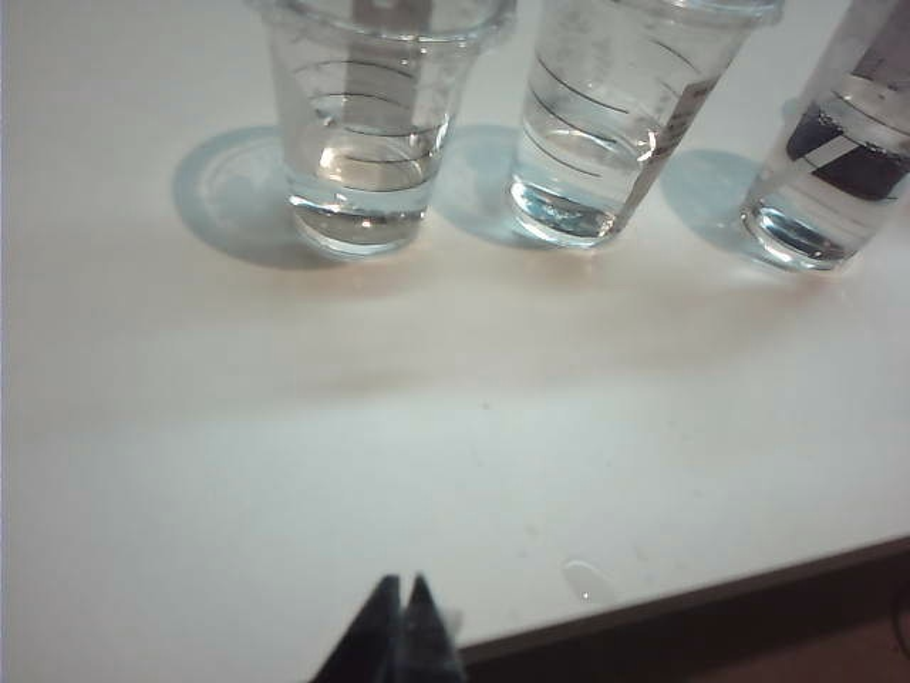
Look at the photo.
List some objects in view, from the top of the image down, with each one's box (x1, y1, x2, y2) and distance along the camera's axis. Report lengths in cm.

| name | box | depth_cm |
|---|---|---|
| clear plastic cup | [250, 0, 515, 258] | 22.0 |
| clear plastic cup | [509, 0, 782, 248] | 25.3 |
| clear plastic cup | [742, 0, 910, 270] | 30.6 |

